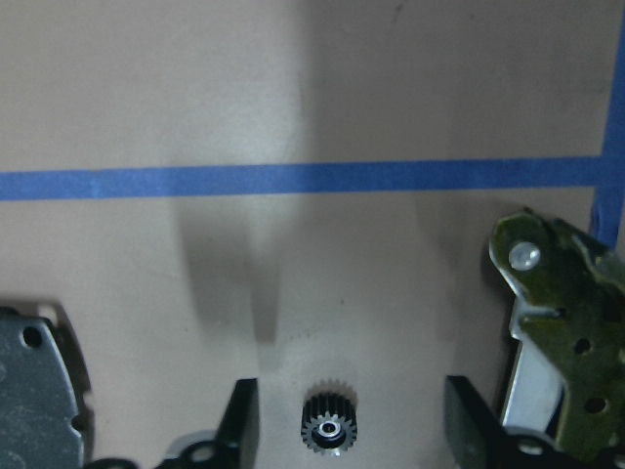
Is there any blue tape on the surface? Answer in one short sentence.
Yes, strips of blue tape are stuck to the surface.
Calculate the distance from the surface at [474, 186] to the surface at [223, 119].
8.4 centimeters
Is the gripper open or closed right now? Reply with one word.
Open
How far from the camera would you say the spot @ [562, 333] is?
14.7 centimeters
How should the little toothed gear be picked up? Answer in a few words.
Gently, gripping its opposite sides.
